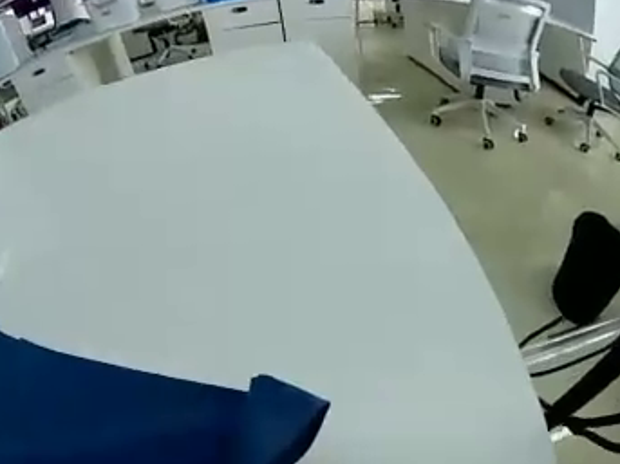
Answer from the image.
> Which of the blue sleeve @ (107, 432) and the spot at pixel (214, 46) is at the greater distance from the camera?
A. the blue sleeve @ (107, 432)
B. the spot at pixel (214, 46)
B
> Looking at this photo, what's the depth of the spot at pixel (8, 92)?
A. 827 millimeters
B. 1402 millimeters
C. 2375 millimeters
C
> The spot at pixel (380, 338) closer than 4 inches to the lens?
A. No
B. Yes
A
